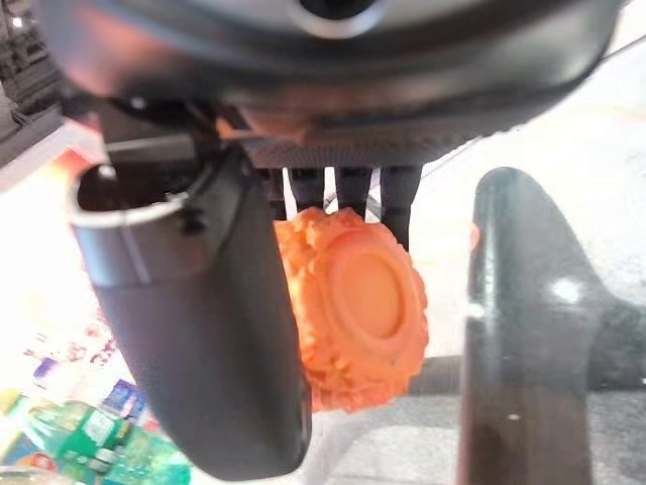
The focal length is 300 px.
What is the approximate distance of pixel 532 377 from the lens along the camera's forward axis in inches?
5.67

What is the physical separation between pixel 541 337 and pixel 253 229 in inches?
6.46

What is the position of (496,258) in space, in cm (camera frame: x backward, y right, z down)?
(-21.0, 12.1, 0.3)

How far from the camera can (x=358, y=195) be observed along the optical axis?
0.130 meters

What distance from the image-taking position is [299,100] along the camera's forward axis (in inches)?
1.85

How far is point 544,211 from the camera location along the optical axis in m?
0.201

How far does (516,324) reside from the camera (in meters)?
0.168

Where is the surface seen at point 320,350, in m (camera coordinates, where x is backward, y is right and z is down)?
(-0.093, 0.000, 0.030)

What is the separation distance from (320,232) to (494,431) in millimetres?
127

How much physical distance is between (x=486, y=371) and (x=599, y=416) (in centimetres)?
5.3

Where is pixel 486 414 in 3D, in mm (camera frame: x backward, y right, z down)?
(-152, 82, 81)

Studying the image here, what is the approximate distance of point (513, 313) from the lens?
174 millimetres

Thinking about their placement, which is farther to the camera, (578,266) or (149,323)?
(578,266)

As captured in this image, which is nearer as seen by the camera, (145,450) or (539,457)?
(539,457)

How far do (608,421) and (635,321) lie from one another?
0.141ft

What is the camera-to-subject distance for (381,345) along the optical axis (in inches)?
4.02

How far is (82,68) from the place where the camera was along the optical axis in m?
0.044

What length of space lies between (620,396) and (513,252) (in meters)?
0.106

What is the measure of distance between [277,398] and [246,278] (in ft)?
0.094

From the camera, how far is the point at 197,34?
0.039 metres

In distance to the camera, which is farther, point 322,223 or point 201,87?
point 322,223

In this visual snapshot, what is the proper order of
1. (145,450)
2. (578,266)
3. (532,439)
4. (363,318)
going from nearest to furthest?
1. (363,318)
2. (532,439)
3. (578,266)
4. (145,450)

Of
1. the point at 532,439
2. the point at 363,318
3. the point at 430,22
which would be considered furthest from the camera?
the point at 532,439
